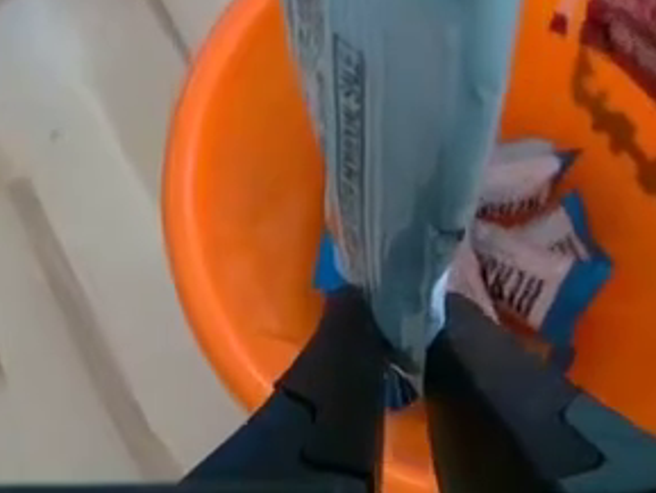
> Find the depth of the surface at (194,216).
Approx. 18.1 cm.
> Please report the distance between the lens and the blue-and-white bar at (391,60).
Approx. 6.9 cm.
> Tell me the distance from the camera to the surface at (253,453).
Approx. 6.4 cm.
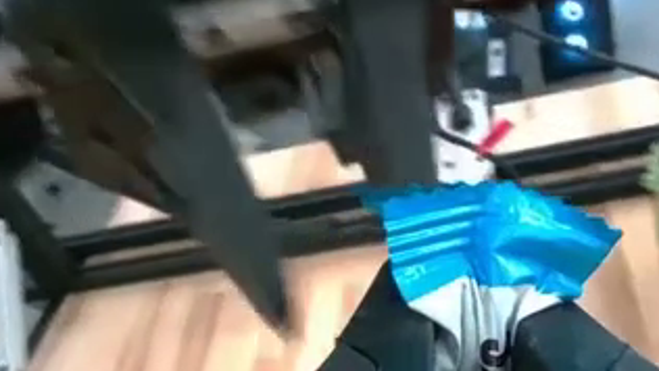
> Find the depth of the blue-and-white candy at (489,249).
Approx. 8.8 cm.
> Please report the distance between the lens and the surface at (276,30).
Approx. 16.9 cm.
> Tell me the distance from the camera to the surface at (318,59).
Approx. 18.3 cm.
